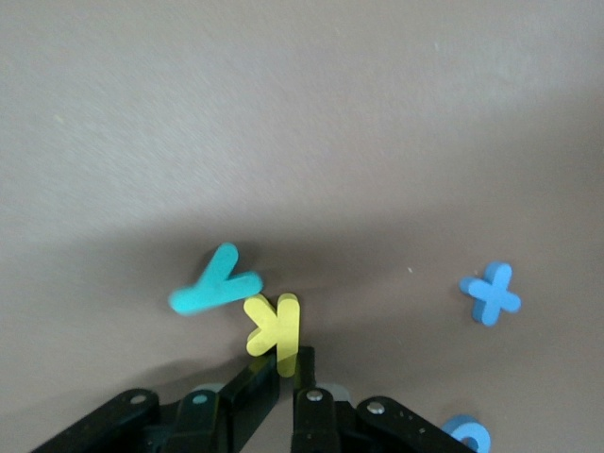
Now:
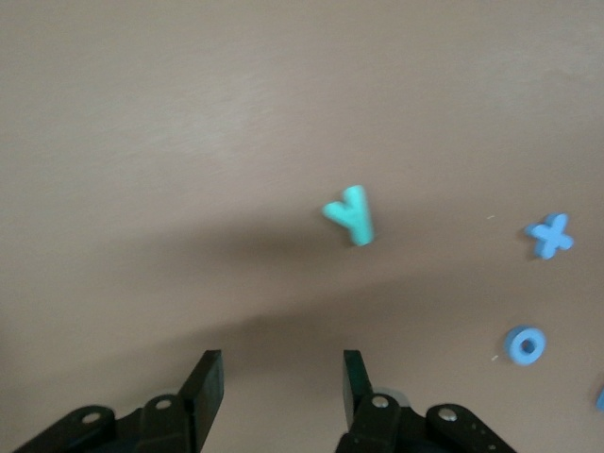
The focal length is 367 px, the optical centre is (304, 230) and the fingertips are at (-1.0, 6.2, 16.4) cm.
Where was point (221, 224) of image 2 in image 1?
out of view
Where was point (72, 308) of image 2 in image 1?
out of view
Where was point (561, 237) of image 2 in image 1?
[505, 296]
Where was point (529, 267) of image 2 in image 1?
[467, 336]
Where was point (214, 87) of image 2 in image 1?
out of view
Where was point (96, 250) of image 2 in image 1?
out of view
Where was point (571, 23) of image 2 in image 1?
[505, 11]
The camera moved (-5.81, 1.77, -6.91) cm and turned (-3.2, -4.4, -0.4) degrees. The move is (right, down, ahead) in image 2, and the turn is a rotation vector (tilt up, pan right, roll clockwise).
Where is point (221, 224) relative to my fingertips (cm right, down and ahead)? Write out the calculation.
Match in image 1: out of view, so can't triangulate
Depth ≈ 20.8 cm
Right of the camera = (x - centre x) · depth / focal length = (221 - 304) · 20.8 / 367 = -4.7 cm
Down from the camera = (y - centre y) · depth / focal length = (224 - 230) · 20.8 / 367 = -0.3 cm
Offset = (right, down, depth) - fingertips = (-4.7, -0.3, 20.8) - (-1.0, 6.2, 16.4) = (-3.7, -6.5, 4.4) cm
Would closing now pinch that exact spot? no
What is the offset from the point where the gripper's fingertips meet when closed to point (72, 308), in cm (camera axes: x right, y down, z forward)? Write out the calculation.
Match in image 1: out of view, so can't triangulate
Depth ≈ 20.2 cm
Right of the camera ≈ -13.0 cm
Down from the camera ≈ 4.3 cm
Offset = (right, down, depth) - fingertips = (-13.0, 4.3, 20.2) - (-1.0, 6.2, 16.4) = (-12.0, -1.9, 3.8) cm
Would closing now pinch that exact spot? no
